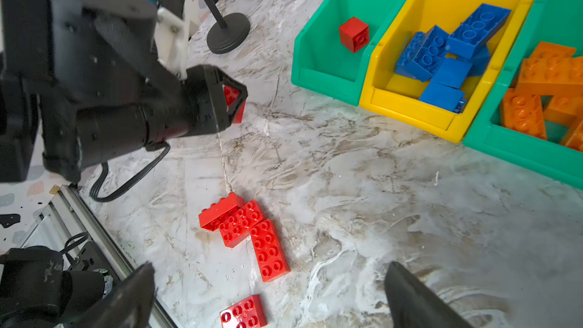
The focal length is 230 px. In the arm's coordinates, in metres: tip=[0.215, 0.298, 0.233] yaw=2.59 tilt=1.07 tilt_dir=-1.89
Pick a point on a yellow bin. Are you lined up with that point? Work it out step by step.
Yellow bin: at (443, 0)
Going straight down, the gripper lands at: (345, 292)
Gap right in the picture ≈ 0.189 m
Gap up in the picture ≈ 0.313 m
Picture right, in the arm's axes = (cos(yaw), sin(yaw)) = (cos(2.59), sin(2.59)) = (-0.852, 0.524)
Picture up, in the arm's axes = (-sin(yaw), cos(yaw)) = (-0.524, -0.852)
Move = gap right × picture right + gap up × picture up = 0.189 × (-0.852, 0.524) + 0.313 × (-0.524, -0.852) = (-0.325, -0.168) m
Goal = tip + move = (0.215, 0.298) + (-0.325, -0.168) = (-0.110, 0.130) m
Length of the move = √((-0.325)² + (-0.168)²) = 0.366 m
Lined up (within 0.02 m)? 0.366 ≥ 0.02, so no
